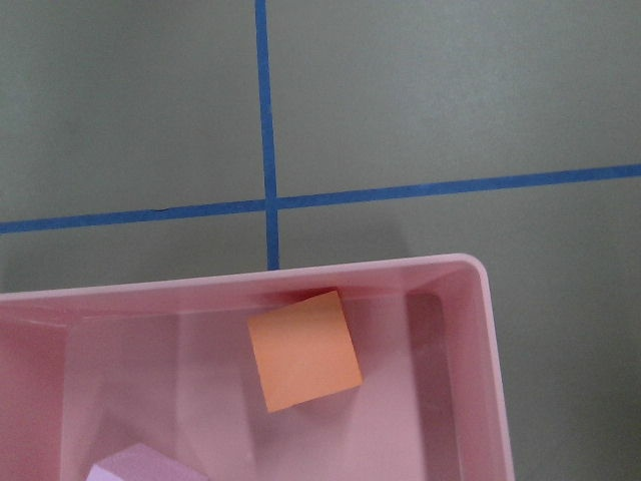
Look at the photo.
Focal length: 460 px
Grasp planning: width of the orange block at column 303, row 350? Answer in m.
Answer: 0.062
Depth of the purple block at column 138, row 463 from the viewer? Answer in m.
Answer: 0.321
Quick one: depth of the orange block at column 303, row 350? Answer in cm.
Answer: 29.7
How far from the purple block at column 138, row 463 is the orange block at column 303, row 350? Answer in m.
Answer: 0.146
